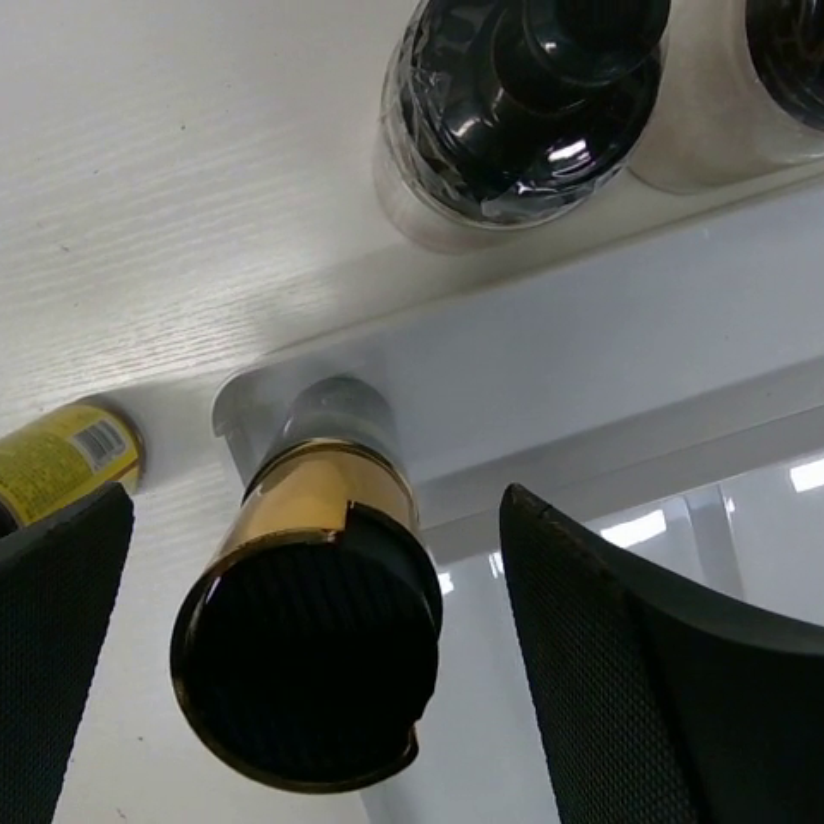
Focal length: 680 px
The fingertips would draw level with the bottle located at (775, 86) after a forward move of 8.2 cm.
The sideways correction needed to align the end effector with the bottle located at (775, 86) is 11.0 cm to the right.
